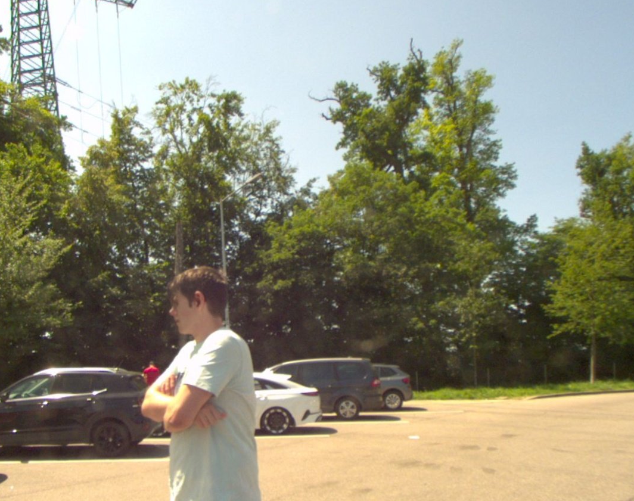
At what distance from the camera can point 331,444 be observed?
10777 mm

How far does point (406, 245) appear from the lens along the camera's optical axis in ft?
94.3

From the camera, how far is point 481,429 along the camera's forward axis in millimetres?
13172

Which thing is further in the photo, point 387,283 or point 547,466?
point 387,283

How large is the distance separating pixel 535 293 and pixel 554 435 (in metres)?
26.5

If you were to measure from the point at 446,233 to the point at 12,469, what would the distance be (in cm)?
2915

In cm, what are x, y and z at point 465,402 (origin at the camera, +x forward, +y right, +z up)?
(2074, 546, -570)

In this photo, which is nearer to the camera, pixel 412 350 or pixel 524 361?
pixel 412 350

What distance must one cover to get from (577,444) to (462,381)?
24.1 meters

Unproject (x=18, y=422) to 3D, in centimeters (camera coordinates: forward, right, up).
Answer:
(850, -526, -292)

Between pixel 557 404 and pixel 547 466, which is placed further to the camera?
pixel 557 404

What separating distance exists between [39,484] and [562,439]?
393 inches

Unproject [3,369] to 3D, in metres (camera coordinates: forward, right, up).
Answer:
(20.07, -12.80, -4.62)

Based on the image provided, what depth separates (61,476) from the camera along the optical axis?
7553 mm

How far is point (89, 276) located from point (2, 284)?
25.9 feet

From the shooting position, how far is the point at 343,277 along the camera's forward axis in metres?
32.5

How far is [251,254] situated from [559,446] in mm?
21470

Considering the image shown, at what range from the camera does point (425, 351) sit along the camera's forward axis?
33.2 m

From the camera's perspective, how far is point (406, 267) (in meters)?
28.2

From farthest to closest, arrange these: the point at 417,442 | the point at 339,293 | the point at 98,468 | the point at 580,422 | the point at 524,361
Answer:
the point at 524,361 → the point at 339,293 → the point at 580,422 → the point at 417,442 → the point at 98,468

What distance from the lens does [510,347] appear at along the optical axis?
37.2 metres

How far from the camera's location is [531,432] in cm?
1248

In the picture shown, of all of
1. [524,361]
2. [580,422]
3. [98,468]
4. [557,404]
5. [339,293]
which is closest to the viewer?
[98,468]
